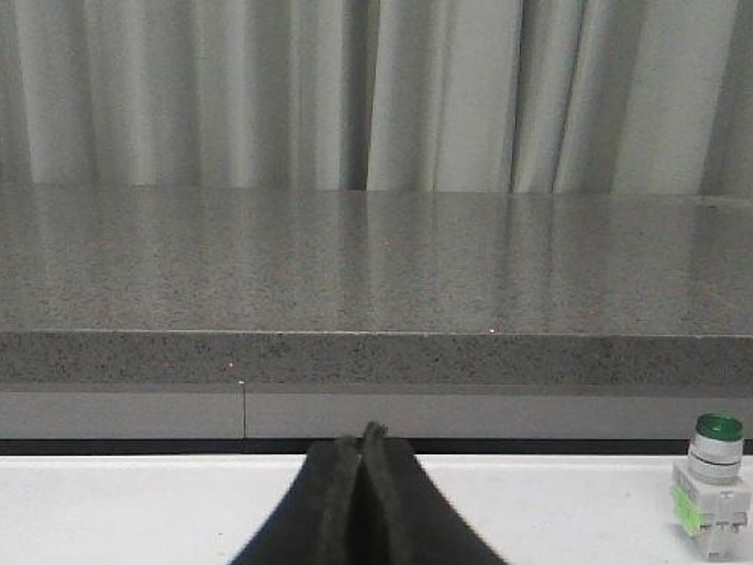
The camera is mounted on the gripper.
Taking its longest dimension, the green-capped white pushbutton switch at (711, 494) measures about 84 mm.
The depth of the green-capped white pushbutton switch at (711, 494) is 415 mm.
